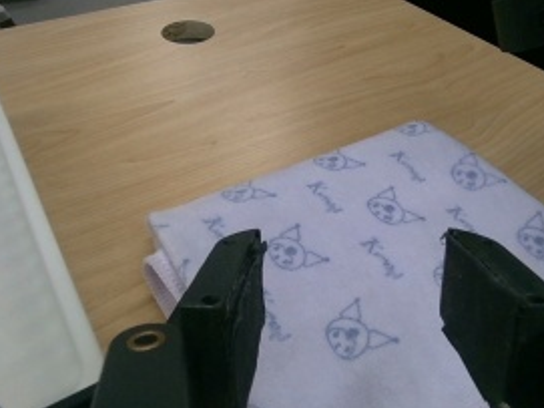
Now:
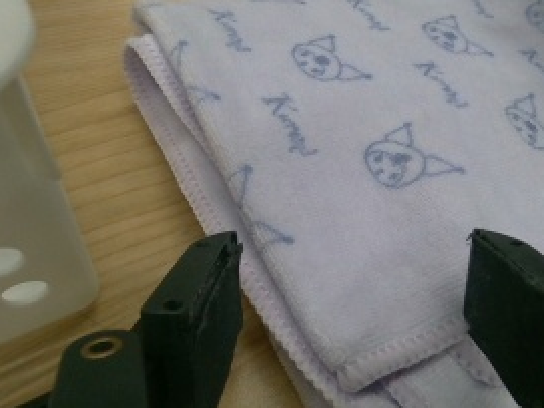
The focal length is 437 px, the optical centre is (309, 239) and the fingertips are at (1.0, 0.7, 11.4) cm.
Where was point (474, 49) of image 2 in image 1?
[409, 216]
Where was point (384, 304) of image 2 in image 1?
out of view
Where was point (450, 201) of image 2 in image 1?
[387, 370]
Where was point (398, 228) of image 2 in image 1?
[352, 394]
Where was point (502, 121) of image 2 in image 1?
[431, 284]
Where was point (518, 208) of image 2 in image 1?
[443, 362]
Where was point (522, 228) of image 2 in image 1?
[445, 382]
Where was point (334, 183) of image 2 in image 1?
[304, 361]
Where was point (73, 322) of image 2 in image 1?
out of view
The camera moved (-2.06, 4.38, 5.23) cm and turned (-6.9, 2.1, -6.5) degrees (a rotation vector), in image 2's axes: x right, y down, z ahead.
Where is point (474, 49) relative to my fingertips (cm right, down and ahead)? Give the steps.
Same point in image 1: (409, 216)
Lens distortion: small
Without the rotation = (409, 216) rotated by (6.9, -2.1, 6.5) degrees = (398, 174)
Shift in y = 174 − 49 = 125 px
Pixels from centre = 174 − 239 = -65 px
Depth = (focal length × move down − pixels from centre × move ahead) / shift = (437 × 4.38 − (-65) × 5.23) / 125 = (1914.06 − (-339.95)) / 125 = 2254.01 / 125 = 18.0 cm
Right of the camera = (x − centre x) × depth / focal length = (474 − 309) × 18.0 / 437 = 6.8 cm
Down from the camera = (y − centre y) × depth / focal length = (49 − 239) × 18.0 / 437 = -7.8 cm
From the fingertips = (right, down, depth) − fingertips = (6.8, -7.8, 18.0) − (1.0, 0.7, 11.4) = (5.8, -8.5, 6.6) cm
Between the fingers? no
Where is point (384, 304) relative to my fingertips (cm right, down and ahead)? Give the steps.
Same point in image 1: out of view, so can't triangulate
Depth ≈ 11.0 cm
Right of the camera = (x − centre x) × depth / focal length = (384 − 309) × 11.0 / 437 = 1.9 cm
Down from the camera = (y − centre y) × depth / focal length = (304 − 239) × 11.0 / 437 = 1.6 cm
From the fingertips = (right, down, depth) − fingertips = (1.9, 1.6, 11.0) − (1.0, 0.7, 11.4) = (0.9, 0.9, -0.4) cm
Between the fingers? yes
